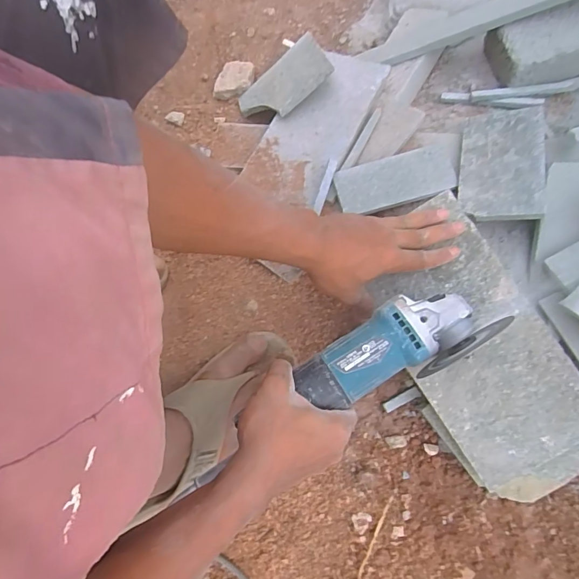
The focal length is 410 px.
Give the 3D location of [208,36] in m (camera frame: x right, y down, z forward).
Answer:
(-0.142, -0.442, 0.720)

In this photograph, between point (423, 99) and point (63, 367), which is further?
point (423, 99)

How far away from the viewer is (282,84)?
0.60 metres

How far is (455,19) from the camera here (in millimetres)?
583

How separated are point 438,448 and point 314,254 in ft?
0.96

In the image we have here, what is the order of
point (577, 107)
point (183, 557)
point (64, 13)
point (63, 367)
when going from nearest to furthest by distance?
point (63, 367) < point (64, 13) < point (183, 557) < point (577, 107)

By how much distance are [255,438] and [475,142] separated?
458 mm

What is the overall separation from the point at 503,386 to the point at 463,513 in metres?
0.16

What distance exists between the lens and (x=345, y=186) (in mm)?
537

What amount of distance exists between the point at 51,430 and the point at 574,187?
57.1cm

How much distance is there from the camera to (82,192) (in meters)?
0.14

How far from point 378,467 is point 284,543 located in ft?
0.45

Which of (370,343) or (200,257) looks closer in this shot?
(370,343)

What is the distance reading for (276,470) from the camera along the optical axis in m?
0.32

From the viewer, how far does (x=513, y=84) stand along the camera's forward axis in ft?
1.90

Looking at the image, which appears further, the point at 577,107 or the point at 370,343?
the point at 577,107

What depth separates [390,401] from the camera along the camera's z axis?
50.3 cm

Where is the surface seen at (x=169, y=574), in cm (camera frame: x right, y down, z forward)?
(-7.9, 18.9, 27.3)

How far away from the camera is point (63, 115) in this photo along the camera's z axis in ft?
0.46

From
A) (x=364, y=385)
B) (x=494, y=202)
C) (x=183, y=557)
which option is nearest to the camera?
(x=183, y=557)

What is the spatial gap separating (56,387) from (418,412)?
0.46m

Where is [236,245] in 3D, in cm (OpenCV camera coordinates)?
(-4.3, -3.6, 33.2)

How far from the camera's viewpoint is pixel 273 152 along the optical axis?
585mm
